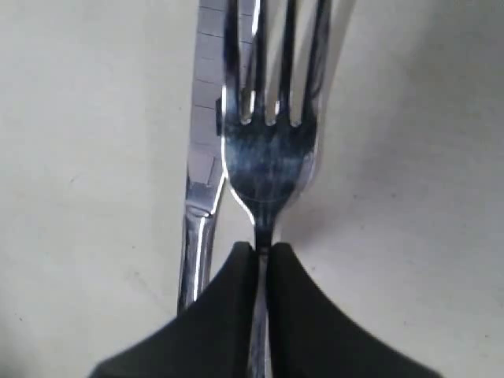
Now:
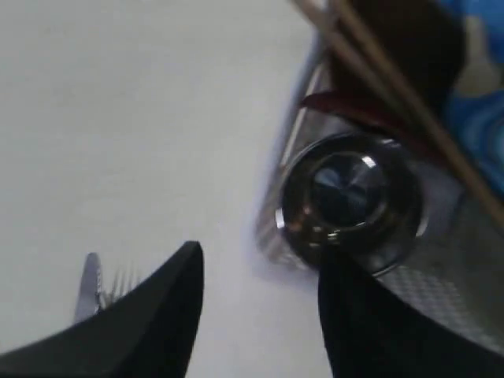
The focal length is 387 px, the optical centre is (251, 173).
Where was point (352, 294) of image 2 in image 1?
on the gripper
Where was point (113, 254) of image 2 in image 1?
out of view
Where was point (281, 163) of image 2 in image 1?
out of view
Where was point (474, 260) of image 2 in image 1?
out of view
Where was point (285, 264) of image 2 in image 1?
out of view
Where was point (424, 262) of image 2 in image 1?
out of view
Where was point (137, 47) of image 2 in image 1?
out of view
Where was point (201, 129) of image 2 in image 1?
out of view
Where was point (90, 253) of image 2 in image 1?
out of view
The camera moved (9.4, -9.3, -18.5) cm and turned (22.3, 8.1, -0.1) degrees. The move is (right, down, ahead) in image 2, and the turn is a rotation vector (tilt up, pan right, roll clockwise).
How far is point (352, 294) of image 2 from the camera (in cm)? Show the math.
Match in image 1: it moves with the camera, so can't triangulate
Depth ≈ 8.7 cm
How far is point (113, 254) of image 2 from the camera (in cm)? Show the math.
Match in image 1: out of view, so can't triangulate
Depth ≈ 29.0 cm
